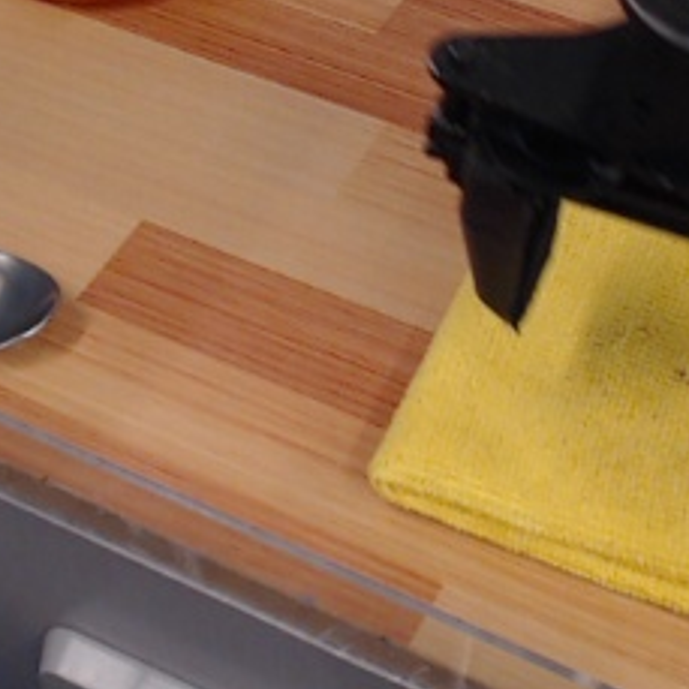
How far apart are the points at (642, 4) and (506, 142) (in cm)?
6.4
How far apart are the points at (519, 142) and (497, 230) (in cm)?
2.1
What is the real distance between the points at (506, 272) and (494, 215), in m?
0.02
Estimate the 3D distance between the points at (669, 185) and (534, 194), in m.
0.03
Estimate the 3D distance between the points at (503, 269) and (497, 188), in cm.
2.8
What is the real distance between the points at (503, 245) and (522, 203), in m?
0.02
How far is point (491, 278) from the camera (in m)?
0.39
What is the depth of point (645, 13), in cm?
30.5
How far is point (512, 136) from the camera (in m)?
0.36
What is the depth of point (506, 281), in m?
0.39
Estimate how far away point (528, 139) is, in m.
0.36
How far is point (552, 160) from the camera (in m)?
0.36
